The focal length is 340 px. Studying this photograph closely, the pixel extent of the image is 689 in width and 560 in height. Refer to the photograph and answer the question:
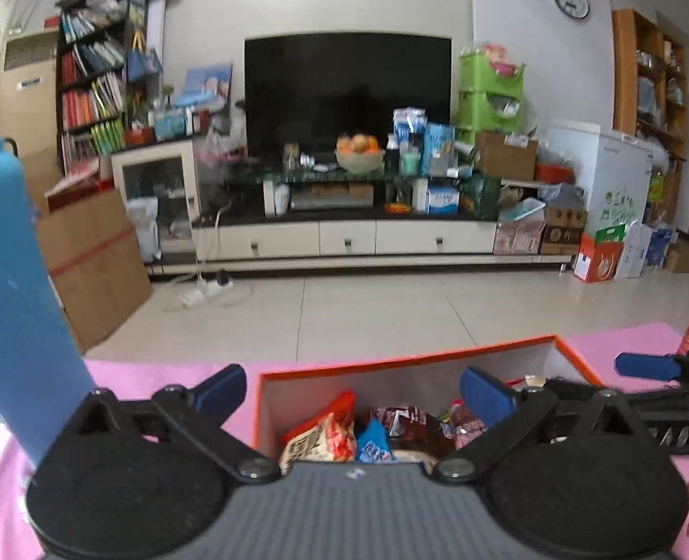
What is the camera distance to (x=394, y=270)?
1591mm

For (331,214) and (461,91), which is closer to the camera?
(331,214)

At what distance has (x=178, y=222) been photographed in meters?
1.54

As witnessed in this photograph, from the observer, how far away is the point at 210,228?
139.4 centimetres

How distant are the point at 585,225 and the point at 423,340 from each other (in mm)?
1143

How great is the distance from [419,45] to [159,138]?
1304 mm

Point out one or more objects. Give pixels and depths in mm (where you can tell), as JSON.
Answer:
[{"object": "tall blue thermos", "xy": [17, 302]}, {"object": "orange box", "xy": [407, 360], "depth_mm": 272}, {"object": "red broad-bean packet", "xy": [323, 437], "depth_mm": 221}]

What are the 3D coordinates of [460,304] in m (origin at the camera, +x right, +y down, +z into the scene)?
(0.470, 0.098, 1.321)

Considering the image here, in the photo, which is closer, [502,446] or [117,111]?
[502,446]

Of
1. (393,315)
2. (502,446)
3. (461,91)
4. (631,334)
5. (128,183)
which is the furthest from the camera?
(461,91)

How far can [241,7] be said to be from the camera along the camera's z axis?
57.84 inches

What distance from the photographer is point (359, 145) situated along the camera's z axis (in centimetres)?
137.2

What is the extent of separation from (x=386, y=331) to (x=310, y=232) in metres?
0.54

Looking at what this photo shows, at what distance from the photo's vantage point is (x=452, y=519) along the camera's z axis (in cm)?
4.6

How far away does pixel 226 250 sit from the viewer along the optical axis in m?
1.44

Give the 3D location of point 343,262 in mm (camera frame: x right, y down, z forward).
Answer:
(-3, -75, 1490)

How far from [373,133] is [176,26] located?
146.7cm

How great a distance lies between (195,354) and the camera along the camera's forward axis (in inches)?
41.53
